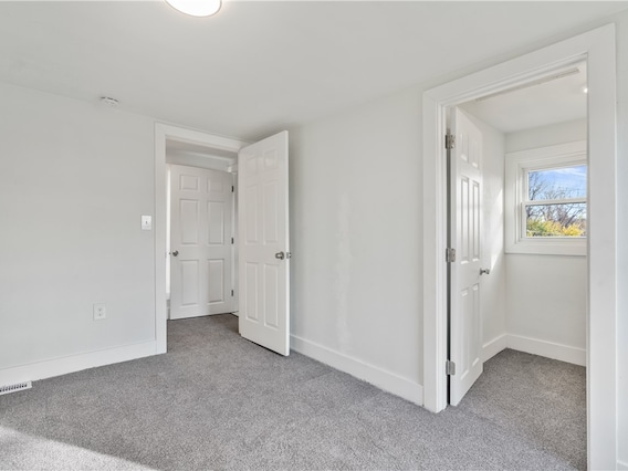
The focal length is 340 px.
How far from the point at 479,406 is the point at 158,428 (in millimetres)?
1949

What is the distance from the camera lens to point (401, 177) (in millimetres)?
2339

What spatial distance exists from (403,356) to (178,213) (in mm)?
3320

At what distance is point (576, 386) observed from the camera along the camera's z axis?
98.2 inches

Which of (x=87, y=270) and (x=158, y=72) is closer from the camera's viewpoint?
(x=158, y=72)

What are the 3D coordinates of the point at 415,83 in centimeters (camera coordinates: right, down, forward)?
(66, -99, 223)

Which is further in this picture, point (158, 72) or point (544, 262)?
point (544, 262)

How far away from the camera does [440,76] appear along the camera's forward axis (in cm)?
213

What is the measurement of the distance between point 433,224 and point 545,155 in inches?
71.1

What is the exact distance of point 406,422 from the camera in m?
1.98

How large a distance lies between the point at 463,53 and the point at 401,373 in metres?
2.01

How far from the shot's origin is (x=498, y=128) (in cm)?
323

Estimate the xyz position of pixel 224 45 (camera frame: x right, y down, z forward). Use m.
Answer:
(-0.48, -1.02, 1.83)

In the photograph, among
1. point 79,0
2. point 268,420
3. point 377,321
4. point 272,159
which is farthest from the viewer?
point 272,159

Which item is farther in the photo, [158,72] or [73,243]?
[73,243]

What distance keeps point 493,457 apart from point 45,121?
3.55 metres

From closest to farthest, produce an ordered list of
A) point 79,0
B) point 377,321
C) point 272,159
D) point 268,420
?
point 79,0 < point 268,420 < point 377,321 < point 272,159

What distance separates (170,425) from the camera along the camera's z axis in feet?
6.28

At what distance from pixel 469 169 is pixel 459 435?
164 centimetres

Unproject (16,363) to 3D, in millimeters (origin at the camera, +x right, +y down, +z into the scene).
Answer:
(-2105, 902, 2365)

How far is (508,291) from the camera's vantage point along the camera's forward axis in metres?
3.36

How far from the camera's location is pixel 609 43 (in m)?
1.53

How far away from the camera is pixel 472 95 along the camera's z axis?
2030mm
